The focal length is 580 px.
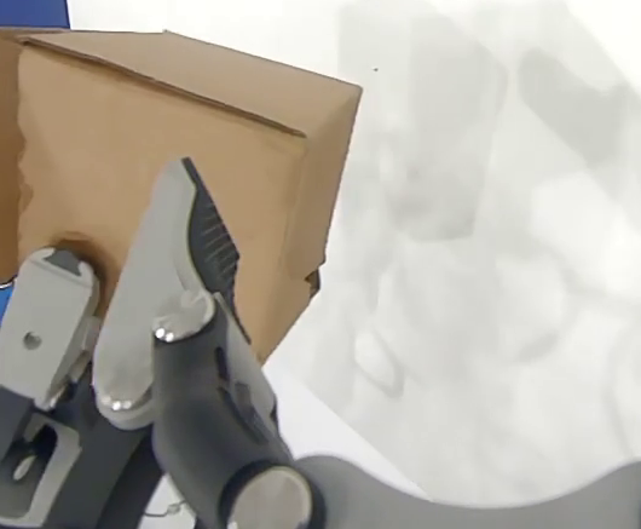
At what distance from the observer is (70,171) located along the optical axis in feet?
0.637

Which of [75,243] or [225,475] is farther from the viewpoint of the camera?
[75,243]

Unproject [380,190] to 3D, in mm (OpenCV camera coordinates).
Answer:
(31, -36, 294)

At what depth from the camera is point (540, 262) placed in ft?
0.729

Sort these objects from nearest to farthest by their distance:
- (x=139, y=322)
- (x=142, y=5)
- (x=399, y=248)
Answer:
(x=139, y=322) → (x=399, y=248) → (x=142, y=5)

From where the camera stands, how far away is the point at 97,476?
8.9cm

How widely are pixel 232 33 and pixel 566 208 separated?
0.860 feet

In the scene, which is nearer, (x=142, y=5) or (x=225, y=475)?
(x=225, y=475)

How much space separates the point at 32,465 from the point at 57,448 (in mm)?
12

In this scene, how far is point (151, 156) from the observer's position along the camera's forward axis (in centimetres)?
18.1

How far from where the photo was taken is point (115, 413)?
3.57 inches

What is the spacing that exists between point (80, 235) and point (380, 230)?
147mm

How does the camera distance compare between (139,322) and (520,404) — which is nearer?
(139,322)

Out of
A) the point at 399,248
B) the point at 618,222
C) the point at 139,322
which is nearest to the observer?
the point at 139,322

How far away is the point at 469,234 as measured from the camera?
0.250 meters

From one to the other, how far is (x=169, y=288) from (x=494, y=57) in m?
0.160

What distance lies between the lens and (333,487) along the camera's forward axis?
0.069m

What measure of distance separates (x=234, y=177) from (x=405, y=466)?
24.1cm

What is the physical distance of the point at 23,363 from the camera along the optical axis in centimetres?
20.7

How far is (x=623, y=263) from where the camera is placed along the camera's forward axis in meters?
0.190

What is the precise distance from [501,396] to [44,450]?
0.577 ft

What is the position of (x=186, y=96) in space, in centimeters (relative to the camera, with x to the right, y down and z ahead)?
(-3.8, -4.7, 17.0)

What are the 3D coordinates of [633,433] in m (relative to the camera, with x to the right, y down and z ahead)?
(0.116, 0.065, 0.213)
